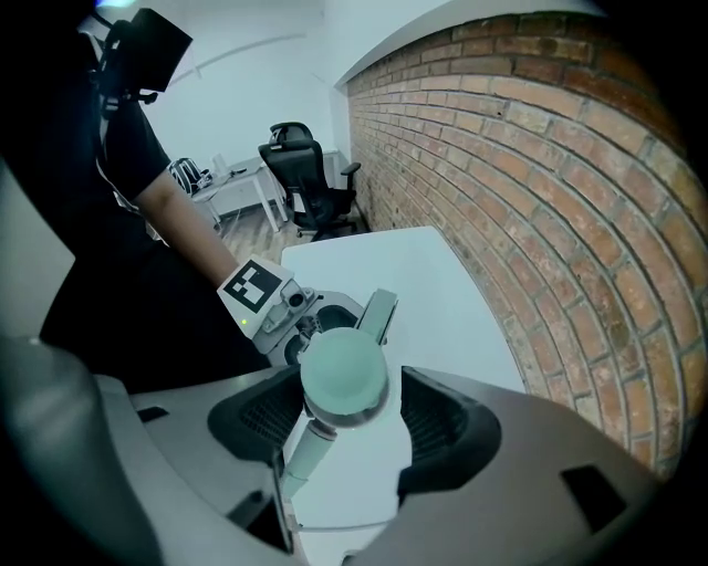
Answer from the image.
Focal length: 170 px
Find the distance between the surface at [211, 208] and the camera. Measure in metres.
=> 1.954 m
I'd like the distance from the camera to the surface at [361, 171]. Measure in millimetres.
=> 1506 mm
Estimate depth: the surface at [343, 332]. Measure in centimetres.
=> 8.0 cm
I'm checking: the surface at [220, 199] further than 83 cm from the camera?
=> Yes
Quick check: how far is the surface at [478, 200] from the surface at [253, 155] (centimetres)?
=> 245.6 cm
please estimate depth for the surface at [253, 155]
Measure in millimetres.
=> 1630 mm
